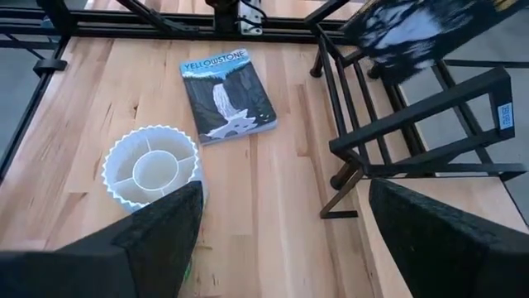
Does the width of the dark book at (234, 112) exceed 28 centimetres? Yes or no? no
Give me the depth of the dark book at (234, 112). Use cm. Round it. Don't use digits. fifty-three centimetres
